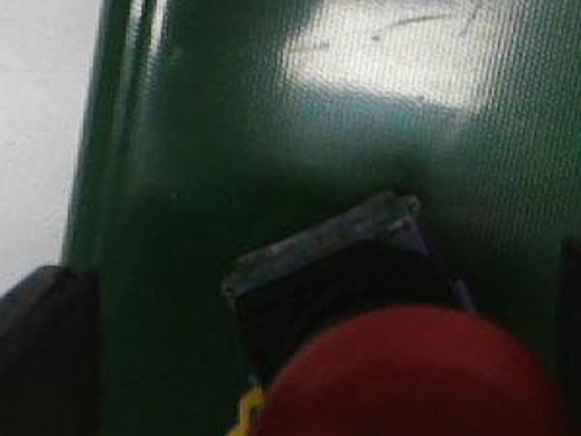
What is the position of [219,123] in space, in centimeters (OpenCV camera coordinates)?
(-1.3, -1.7, 17.5)

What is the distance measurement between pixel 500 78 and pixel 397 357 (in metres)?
0.08

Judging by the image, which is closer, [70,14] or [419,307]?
[419,307]

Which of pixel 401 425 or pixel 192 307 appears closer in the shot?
pixel 401 425

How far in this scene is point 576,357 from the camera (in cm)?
12.2

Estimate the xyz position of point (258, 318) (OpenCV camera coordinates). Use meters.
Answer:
(-0.005, 0.016, 0.153)

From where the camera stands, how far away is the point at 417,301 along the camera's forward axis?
5.76 inches

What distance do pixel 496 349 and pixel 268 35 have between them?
0.08 meters

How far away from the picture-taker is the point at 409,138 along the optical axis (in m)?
0.18

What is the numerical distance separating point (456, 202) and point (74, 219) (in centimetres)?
7.2

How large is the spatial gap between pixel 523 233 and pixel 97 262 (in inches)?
3.17

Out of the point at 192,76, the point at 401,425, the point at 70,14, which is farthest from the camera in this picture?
the point at 70,14

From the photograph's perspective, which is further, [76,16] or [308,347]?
[76,16]

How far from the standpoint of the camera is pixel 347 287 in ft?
0.50

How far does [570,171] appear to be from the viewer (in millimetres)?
180

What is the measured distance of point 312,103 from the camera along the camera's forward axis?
17.5 centimetres

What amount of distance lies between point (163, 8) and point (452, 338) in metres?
0.09

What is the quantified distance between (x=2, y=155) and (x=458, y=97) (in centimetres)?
12.3

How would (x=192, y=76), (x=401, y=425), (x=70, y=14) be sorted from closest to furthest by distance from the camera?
(x=401, y=425), (x=192, y=76), (x=70, y=14)

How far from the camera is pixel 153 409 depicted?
0.18m

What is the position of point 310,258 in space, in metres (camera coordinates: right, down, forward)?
(0.003, 0.007, 0.161)

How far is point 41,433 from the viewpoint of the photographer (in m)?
0.10

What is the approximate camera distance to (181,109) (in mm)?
174
